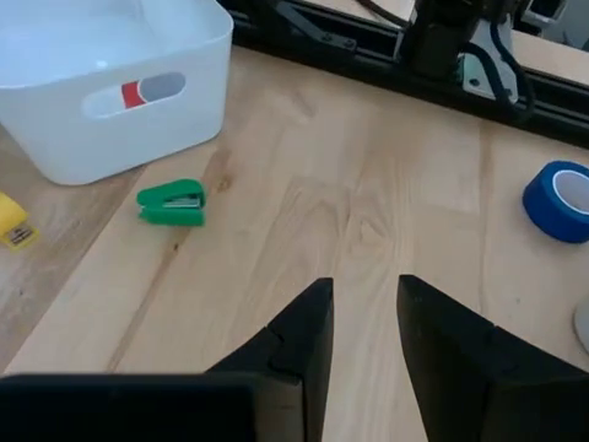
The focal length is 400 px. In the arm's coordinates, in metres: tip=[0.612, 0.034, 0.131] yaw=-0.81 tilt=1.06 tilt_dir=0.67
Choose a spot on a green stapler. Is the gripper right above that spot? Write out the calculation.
Green stapler: pixel (172, 201)
Going straight down, the gripper lands at: (308, 407)
Offset right in the picture ≈ -0.090 m
Offset up in the picture ≈ 0.106 m
Picture right, in the arm's axes = (cos(yaw), sin(yaw)) = (cos(-0.81), sin(-0.81)) = (0.689, -0.724)
Picture up, in the arm's axes = (-sin(yaw), cos(yaw)) = (0.724, 0.689)
Move = offset right * picture right + offset up * picture up = -0.090 * (0.689, -0.724) + 0.106 * (0.724, 0.689) = (0.015, 0.138) m
Target = tip + move = (0.612, 0.034) + (0.015, 0.138) = (0.627, 0.172) m
Length of the move = sqrt(0.015^2 + 0.138^2) = 0.139 m
Lined up (within 0.02 m)? 0.139 >= 0.02, so no
